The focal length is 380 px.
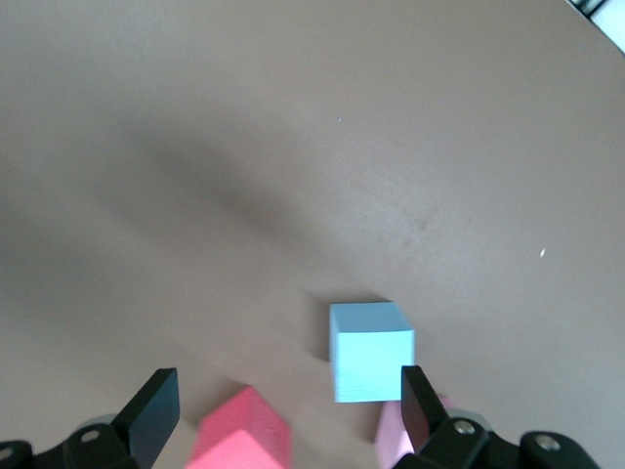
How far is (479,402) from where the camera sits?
36.3cm

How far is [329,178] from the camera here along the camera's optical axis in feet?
1.059

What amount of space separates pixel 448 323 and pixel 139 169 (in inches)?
12.09

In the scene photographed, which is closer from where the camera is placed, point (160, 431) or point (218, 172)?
point (160, 431)

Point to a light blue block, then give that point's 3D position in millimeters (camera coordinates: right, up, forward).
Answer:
(372, 362), at (45, -98, 292)

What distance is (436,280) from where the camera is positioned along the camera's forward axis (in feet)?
1.121

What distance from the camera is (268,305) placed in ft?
1.124

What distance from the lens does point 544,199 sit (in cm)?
32.9

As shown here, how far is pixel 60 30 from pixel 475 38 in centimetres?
33.3

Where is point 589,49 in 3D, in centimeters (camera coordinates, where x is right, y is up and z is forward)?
(22.5, 15.3, 30.8)

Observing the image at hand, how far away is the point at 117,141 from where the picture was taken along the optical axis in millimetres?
313

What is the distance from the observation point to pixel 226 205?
325 mm

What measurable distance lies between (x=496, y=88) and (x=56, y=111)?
36.5 centimetres

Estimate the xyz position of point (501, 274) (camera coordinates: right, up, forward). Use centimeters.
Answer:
(16.9, -3.4, 34.1)

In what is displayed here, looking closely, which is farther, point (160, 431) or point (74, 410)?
point (74, 410)

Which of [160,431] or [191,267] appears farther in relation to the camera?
[191,267]

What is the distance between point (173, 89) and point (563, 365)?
433 millimetres

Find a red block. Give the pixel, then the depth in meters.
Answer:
(240, 435), 0.301 meters

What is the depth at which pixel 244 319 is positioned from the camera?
1.130ft
